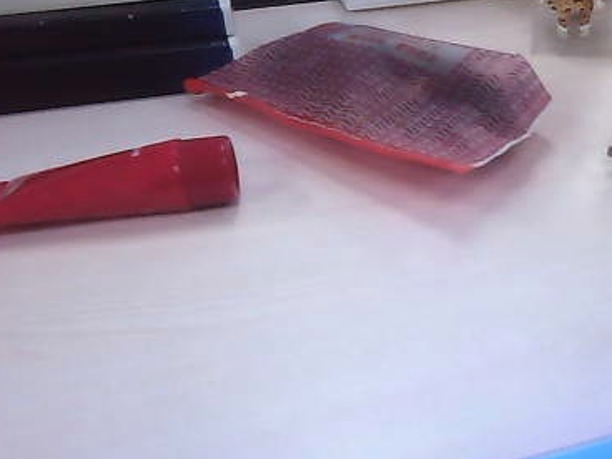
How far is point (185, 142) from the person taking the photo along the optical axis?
37.0 centimetres

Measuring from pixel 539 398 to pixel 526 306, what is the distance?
49 millimetres

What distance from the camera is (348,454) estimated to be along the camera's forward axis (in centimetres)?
25.7

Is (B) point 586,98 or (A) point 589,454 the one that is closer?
(A) point 589,454

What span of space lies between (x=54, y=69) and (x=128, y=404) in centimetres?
26.0

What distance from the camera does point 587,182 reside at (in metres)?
0.378

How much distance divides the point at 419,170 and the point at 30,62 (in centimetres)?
24.1

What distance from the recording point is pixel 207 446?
0.266m

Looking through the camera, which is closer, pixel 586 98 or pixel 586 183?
pixel 586 183

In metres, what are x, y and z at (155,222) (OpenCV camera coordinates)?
(-0.072, -0.004, 0.376)

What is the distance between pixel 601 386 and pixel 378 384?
0.272 feet

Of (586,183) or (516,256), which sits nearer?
(516,256)

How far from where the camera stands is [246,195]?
1.278ft

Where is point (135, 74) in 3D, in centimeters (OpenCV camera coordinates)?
(-10.3, -9.5, 47.8)

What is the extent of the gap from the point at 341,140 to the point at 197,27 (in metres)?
0.142

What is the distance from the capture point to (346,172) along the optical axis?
15.79 inches

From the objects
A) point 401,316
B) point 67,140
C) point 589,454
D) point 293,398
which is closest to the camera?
point 589,454

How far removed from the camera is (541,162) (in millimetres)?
396

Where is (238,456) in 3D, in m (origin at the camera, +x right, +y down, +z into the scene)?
(-0.023, 0.077, 0.260)

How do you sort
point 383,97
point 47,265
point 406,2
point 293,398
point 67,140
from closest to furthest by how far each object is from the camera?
point 293,398 → point 47,265 → point 383,97 → point 67,140 → point 406,2

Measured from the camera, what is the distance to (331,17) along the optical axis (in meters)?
0.578

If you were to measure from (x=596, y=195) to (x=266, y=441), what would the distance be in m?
0.210

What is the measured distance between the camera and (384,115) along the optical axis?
1.293ft
